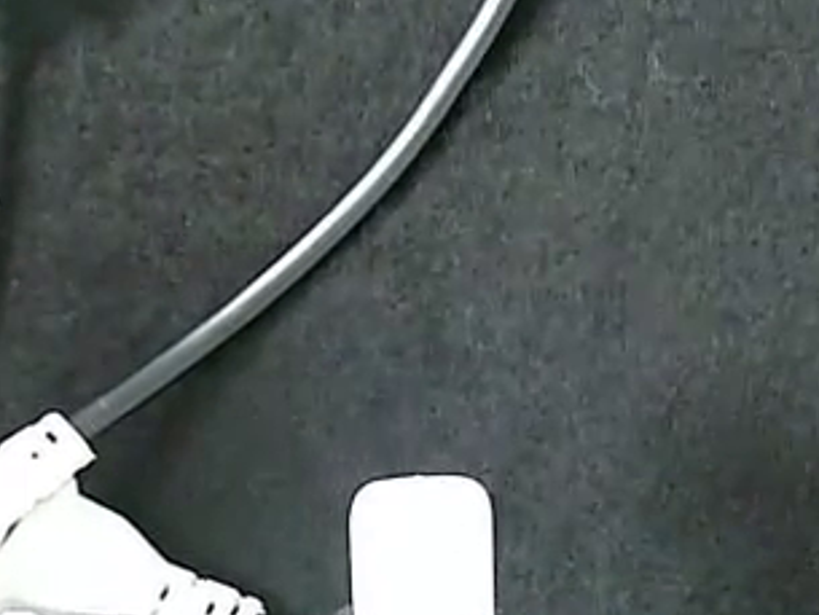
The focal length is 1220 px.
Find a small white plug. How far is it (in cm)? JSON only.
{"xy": [71, 565], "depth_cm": 17.9}
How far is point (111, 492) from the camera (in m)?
0.191
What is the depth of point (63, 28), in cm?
19.6
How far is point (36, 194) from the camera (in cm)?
19.5
